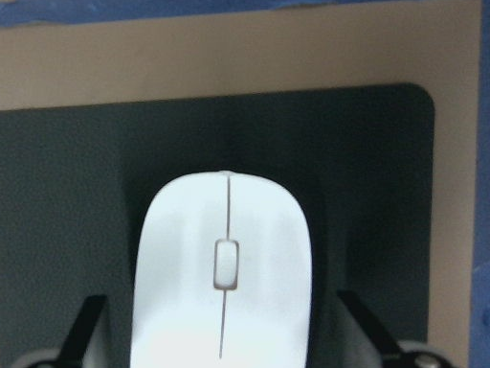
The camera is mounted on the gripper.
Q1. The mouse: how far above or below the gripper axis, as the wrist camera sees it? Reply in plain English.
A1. A correction of 11mm up.

